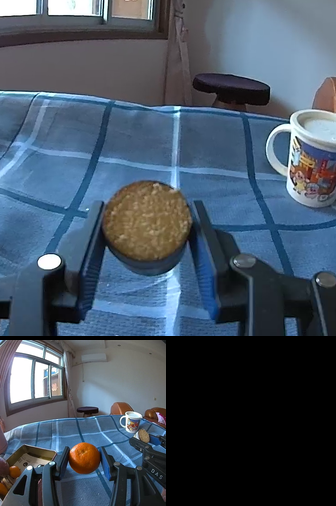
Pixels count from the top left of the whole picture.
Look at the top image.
Would the round brown biscuit-like disc at pixel (147,220) go between two walls 2 cm apart? Return a boolean.
False

Give me the depth of the round brown biscuit-like disc at pixel (147,220). Give it in centimeters.
10.0

What distance is there between the round brown biscuit-like disc at pixel (147,220) and the white cartoon mug at pixel (317,159) (centimeters)?
24.8

